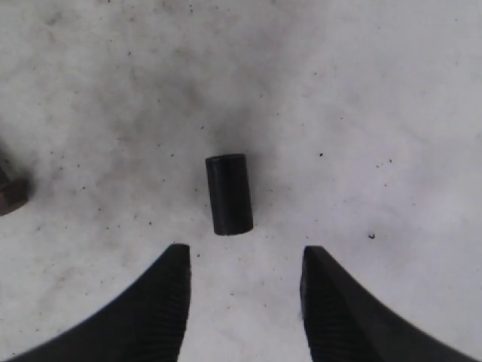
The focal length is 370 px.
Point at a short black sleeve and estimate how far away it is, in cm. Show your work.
Location: (229, 194)
Endpoints: (225, 154), (234, 234)
Size in pixels = √((234 - 225)² + (234 - 154)²) = 81 px
Actual size ≈ 3.4 cm
Distance = focal length × actual size / size in pixels = 370 × 3.4 / 81 = 15.5 cm
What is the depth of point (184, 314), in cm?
10.8
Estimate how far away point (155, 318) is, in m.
0.076
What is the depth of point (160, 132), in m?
0.167
